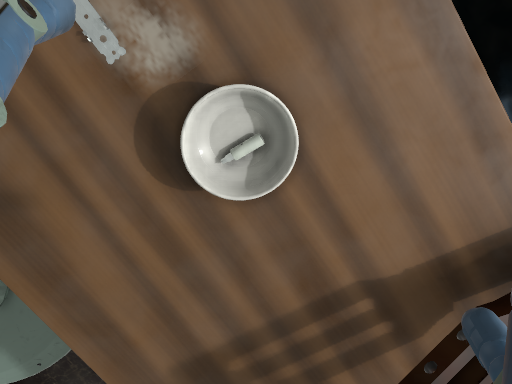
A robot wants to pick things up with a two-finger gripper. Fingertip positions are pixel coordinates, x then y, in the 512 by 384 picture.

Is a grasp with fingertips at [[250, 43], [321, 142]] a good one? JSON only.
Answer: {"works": false, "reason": "slips"}

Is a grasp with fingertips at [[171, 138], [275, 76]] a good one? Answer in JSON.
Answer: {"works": true}

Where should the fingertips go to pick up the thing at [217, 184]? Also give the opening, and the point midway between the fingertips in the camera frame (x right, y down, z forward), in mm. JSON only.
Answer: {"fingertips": [[219, 72], [299, 161]], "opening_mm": 90, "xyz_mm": [4, -55, 341]}

